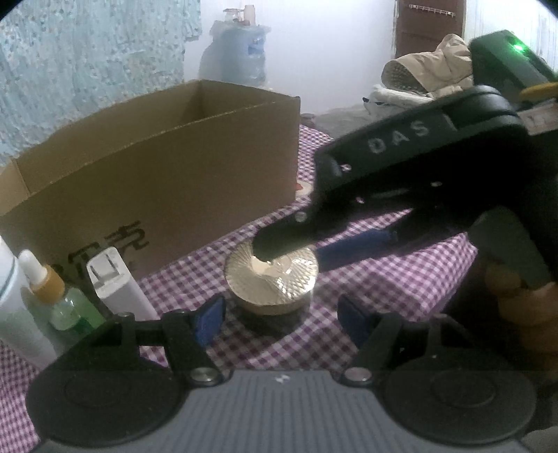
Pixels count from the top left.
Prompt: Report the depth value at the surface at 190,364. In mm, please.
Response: 65 mm

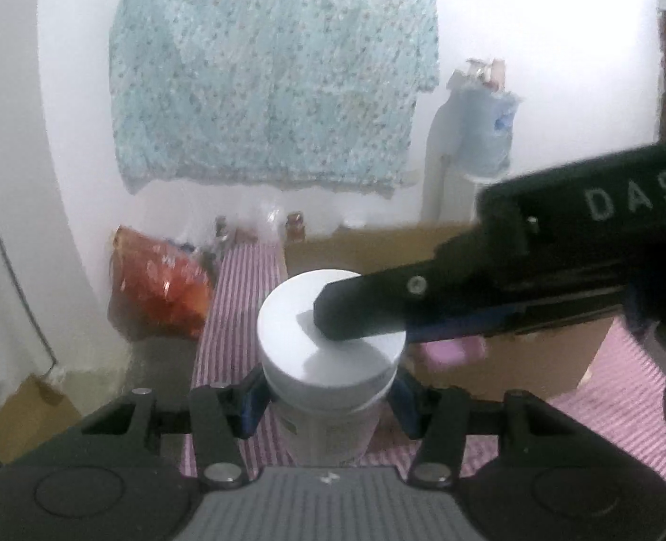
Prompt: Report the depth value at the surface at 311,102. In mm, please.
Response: 1337 mm

